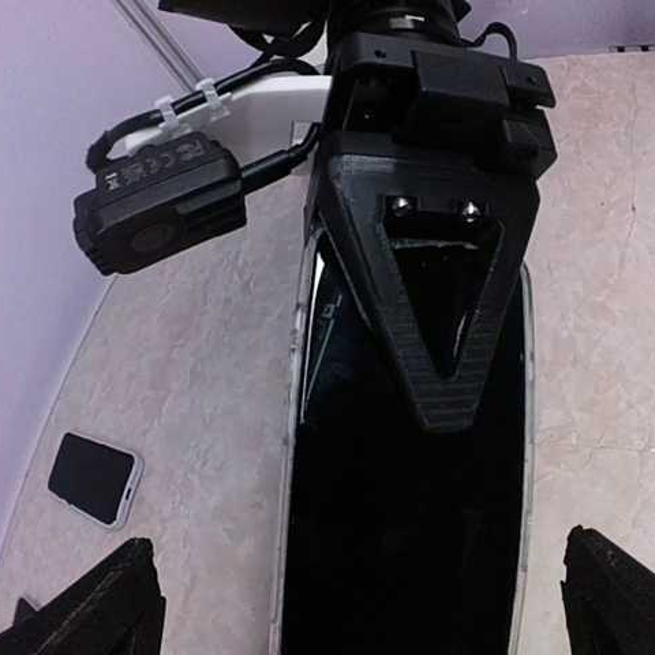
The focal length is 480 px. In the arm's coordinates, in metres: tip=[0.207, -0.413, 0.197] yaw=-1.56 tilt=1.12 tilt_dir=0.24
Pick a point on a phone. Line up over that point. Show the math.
Phone: at (94, 476)
Where the gripper would land: (415, 578)
Offset right in the image ~ -0.362 m
Offset up in the image ~ 0.107 m
Image right, in the arm's axes = (cos(yaw), sin(yaw)) = (cos(-1.56), sin(-1.56)) = (0.011, -1.000)
Image up, in the arm's axes = (-sin(yaw), cos(yaw)) = (1.000, 0.011)
Move = offset right * image right + offset up * image up = -0.362 * (0.011, -1.000) + 0.107 * (1.000, 0.011) = (0.103, 0.363) m
Target = tip + move = (0.207, -0.413) + (0.103, 0.363) = (0.310, -0.050) m
Length of the move = sqrt(0.103**2 + 0.363**2) = 0.377 m
Lined up to begin with (within 0.02 m)? 0.377 >= 0.02, so no
